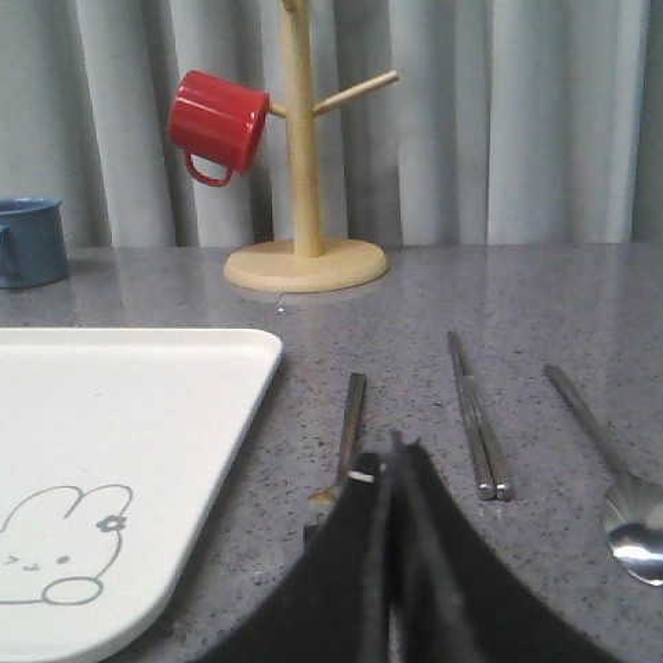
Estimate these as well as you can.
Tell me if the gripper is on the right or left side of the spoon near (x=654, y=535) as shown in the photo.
left

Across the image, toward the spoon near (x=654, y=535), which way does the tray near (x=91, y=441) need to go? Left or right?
right

